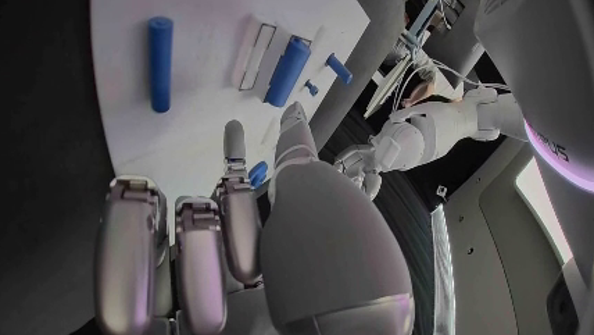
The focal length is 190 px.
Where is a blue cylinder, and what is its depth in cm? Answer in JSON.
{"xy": [161, 28], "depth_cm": 7.6}
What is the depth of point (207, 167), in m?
0.23
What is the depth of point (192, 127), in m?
0.17
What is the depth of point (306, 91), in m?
0.28
